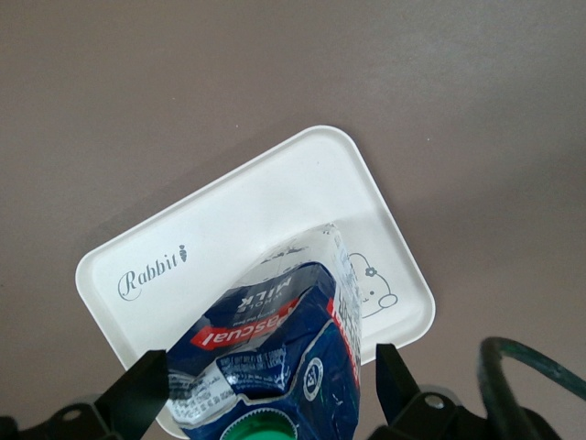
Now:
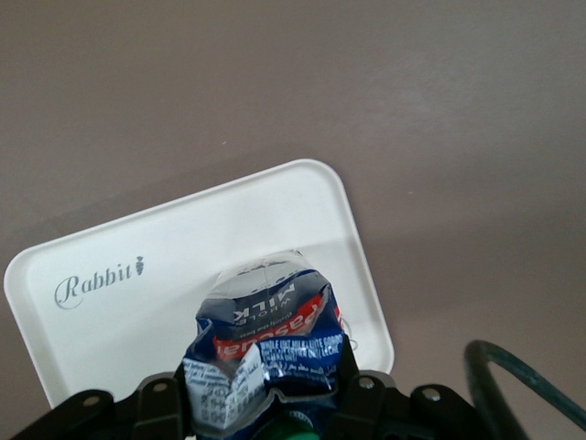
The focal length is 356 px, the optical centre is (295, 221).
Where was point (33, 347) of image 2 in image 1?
[110, 336]
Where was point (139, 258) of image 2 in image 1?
[181, 246]
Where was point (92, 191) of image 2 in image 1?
[130, 193]
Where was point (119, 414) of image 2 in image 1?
on the gripper
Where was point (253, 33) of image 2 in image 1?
[244, 13]
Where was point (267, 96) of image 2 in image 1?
[269, 72]
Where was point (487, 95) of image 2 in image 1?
[498, 19]
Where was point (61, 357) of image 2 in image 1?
[134, 342]
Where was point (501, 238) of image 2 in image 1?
[535, 169]
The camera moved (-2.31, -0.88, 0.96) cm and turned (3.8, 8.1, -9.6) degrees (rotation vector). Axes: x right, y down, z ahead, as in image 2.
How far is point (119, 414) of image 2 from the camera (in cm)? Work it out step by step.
Same point in image 1: it moves with the camera, so can't triangulate
Depth ≈ 10.7 cm
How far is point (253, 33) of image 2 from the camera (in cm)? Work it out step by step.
Same point in image 1: (244, 13)
Lens distortion: small
With the camera's turn undone = (244, 13) rotated by (-3.8, -8.1, 9.6) degrees = (228, 30)
Shift in x = 228 − 253 = -25 px
Pixels from centre = 228 − 295 = -67 px
Depth = (focal length × move right − pixels from centre × move ahead) ÷ shift = (356 × (-2.31) − (-67) × 0.96) ÷ (-25) = (-822.36 − (-64.32)) ÷ (-25) = -758.04 ÷ (-25) = 30.3 cm
